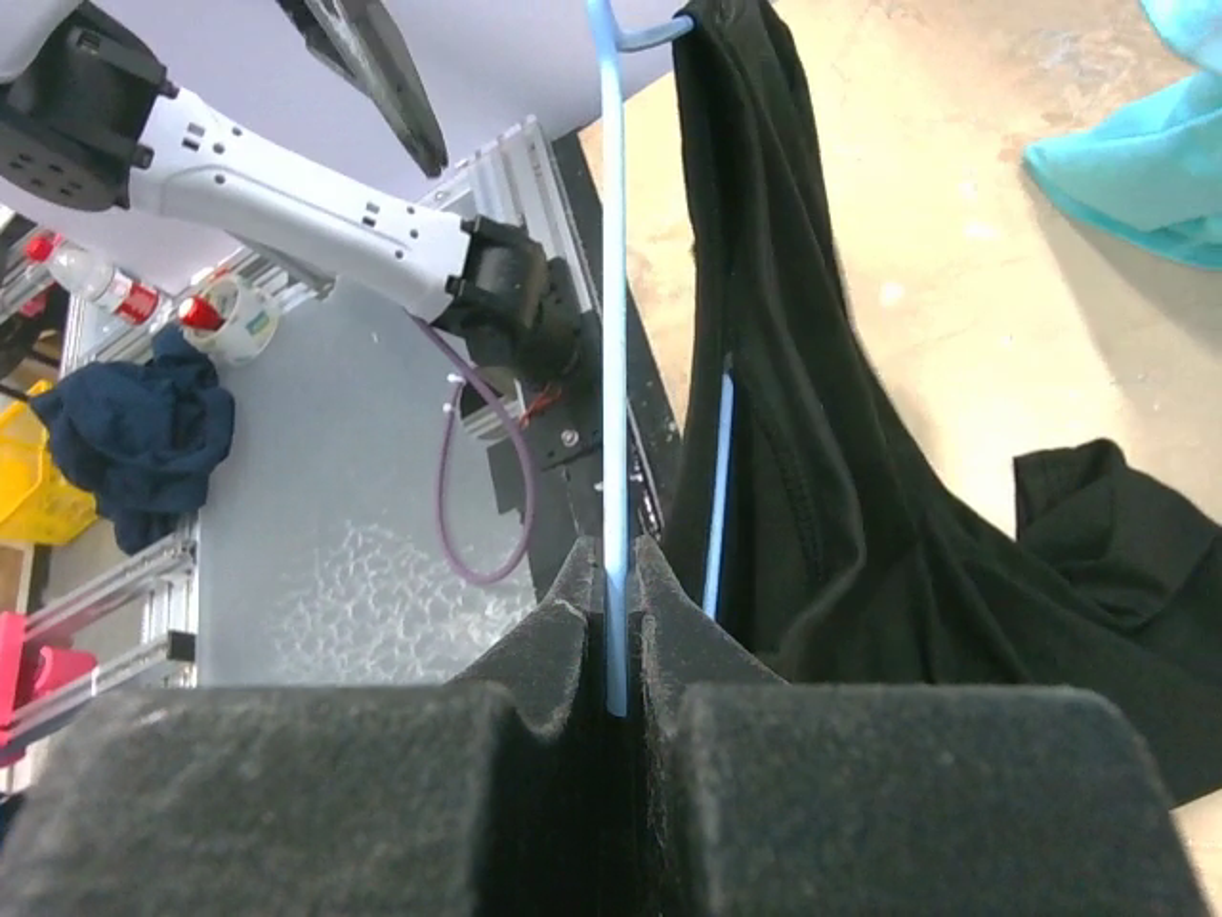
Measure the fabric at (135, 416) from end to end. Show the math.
Physical span ≈ 17.5 cm
Edge pixels: (100, 363), (197, 509)
Span in the image = sqrt((197 - 100)^2 + (509 - 363)^2) = 175 px
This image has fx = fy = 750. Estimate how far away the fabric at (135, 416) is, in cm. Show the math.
Depth = focal length * physical span / span in the image = 750 * 17.5 / 175 = 75.0 cm
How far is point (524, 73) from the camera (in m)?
0.725
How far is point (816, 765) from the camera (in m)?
0.032
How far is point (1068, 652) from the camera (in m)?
0.386
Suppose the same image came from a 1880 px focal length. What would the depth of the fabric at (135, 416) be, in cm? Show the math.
Depth = focal length * physical span / span in the image = 1880 * 17.5 / 175 = 188.0 cm
